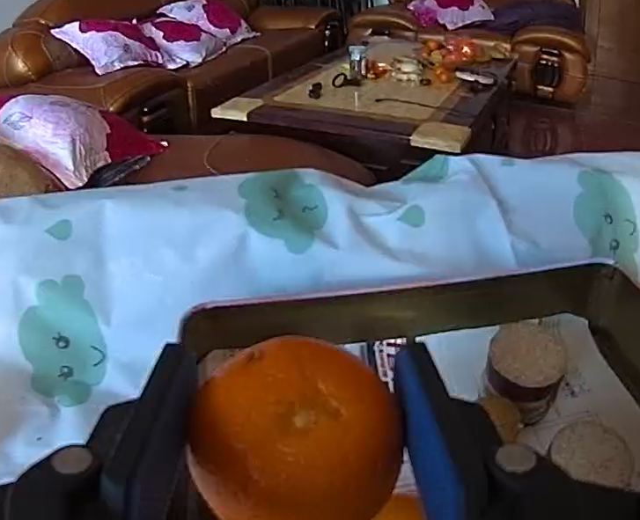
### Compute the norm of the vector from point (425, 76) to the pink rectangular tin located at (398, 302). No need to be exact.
1.8 metres

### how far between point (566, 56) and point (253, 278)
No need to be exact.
3.2 metres

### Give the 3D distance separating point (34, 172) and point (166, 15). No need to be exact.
2.0 metres

